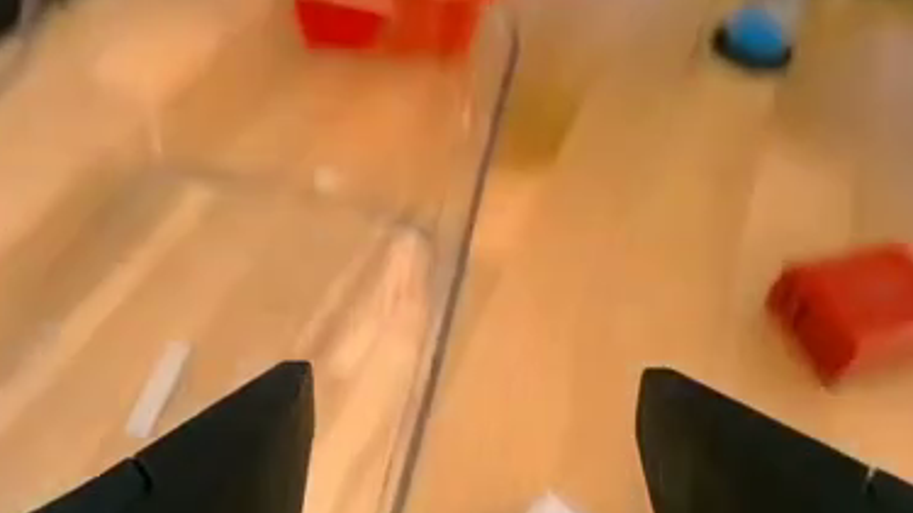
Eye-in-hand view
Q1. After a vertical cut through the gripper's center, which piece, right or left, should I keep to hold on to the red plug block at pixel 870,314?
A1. Right.

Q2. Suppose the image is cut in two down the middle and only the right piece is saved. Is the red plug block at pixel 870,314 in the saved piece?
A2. Yes.

